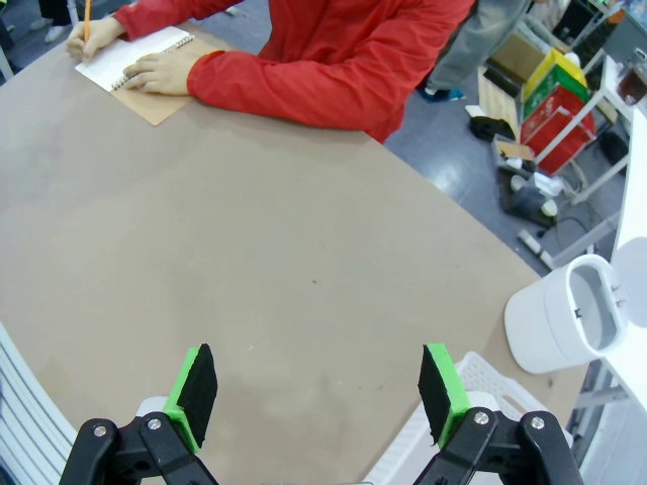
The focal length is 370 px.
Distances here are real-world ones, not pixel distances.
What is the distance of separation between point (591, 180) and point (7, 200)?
2.926 meters

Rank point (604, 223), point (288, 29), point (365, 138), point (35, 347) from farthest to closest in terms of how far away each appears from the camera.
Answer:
1. point (604, 223)
2. point (288, 29)
3. point (365, 138)
4. point (35, 347)

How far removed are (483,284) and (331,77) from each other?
14.94 inches

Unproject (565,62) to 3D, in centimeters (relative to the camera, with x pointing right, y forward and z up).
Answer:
(163.2, 185.0, 128.6)

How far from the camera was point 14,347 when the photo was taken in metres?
0.340

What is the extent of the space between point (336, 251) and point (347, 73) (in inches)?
10.49

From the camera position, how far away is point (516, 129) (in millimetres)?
2044

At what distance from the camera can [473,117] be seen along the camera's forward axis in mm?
1912

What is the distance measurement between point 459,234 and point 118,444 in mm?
526

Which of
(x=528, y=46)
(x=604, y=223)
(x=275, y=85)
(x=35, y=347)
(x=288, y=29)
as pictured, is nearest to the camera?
(x=35, y=347)

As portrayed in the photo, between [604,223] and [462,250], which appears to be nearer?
[462,250]

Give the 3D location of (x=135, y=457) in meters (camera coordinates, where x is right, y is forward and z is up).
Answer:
(-0.051, 0.080, -0.056)

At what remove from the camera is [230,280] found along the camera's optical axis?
43.7cm

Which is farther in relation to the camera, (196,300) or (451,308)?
(451,308)

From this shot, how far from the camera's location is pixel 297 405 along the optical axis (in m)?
0.393

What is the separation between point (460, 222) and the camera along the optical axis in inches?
21.25

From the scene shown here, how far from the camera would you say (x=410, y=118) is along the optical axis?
186.7 centimetres

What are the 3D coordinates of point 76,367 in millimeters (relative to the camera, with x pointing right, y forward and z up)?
(-296, 354, -137)

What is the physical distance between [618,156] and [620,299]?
109.59 inches

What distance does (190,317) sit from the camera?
1.343 ft

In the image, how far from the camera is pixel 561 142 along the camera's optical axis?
173.2 cm

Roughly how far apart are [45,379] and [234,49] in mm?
627

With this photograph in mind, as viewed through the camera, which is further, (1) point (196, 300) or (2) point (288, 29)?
(2) point (288, 29)
